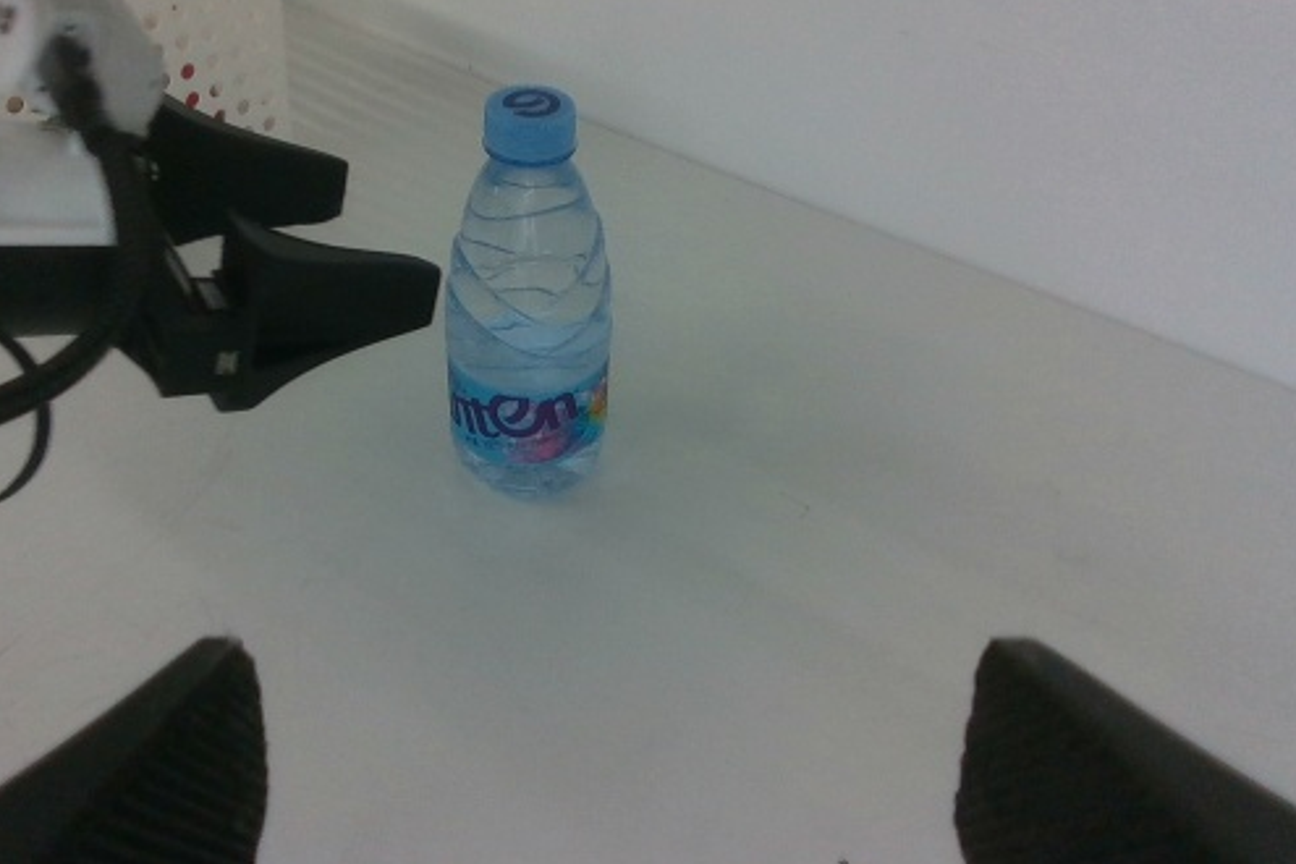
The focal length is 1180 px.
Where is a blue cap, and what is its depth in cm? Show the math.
Position in the image: (532, 111)
Edges: (485, 124), (574, 124)
Size in pixels = 574 − 485 = 89 px
Real size ≈ 3.1 cm
Distance = focal length × real size / size in pixels = 1180 × 3.1 / 89 = 41.1 cm
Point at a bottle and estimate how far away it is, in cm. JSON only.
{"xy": [532, 268], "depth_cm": 42.5}
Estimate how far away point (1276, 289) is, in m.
0.55
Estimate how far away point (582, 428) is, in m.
0.47
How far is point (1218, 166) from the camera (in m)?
0.54
